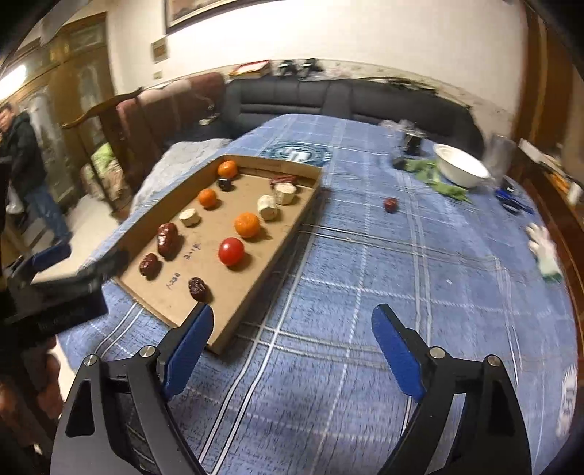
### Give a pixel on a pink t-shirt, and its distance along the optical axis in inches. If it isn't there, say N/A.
N/A

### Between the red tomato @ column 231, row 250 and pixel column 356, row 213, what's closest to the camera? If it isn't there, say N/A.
the red tomato @ column 231, row 250

